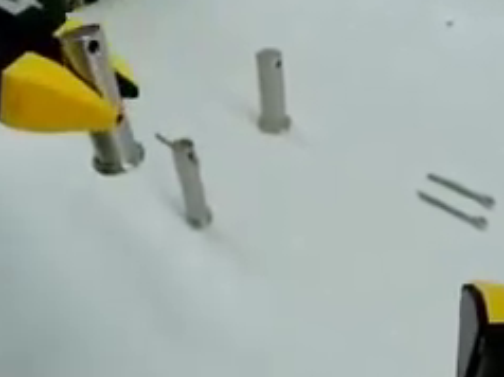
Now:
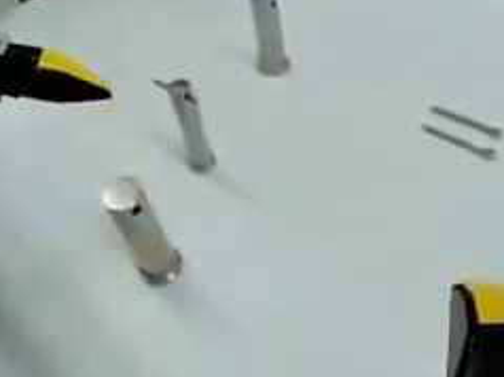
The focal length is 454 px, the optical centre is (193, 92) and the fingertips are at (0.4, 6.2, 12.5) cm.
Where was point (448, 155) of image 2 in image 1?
[441, 223]
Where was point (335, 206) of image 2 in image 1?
[329, 271]
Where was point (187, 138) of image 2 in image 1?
[186, 195]
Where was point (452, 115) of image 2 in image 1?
[446, 183]
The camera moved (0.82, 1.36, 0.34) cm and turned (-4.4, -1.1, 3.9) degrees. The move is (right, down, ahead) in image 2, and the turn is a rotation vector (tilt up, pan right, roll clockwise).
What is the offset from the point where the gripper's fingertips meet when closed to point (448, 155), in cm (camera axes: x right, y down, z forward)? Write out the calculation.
Same point in image 1: (441, 223)
Lens distortion: too large to triangulate
Estimated depth ≈ 24.0 cm
Right of the camera ≈ 15.3 cm
Down from the camera ≈ 3.8 cm
From the fingertips = (right, down, depth) − fingertips = (15.3, 3.8, 24.0) − (0.4, 6.2, 12.5) = (14.9, -2.4, 11.5) cm
Is that point where the fingertips would close? no
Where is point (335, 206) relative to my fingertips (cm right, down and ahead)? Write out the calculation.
Same point in image 1: (329, 271)
Lens distortion: too large to triangulate
Estimated depth ≈ 23.5 cm
Right of the camera ≈ 7.8 cm
Down from the camera ≈ 6.3 cm
From the fingertips = (right, down, depth) − fingertips = (7.8, 6.3, 23.5) − (0.4, 6.2, 12.5) = (7.4, 0.1, 11.0) cm
Is that point where the fingertips would close? no
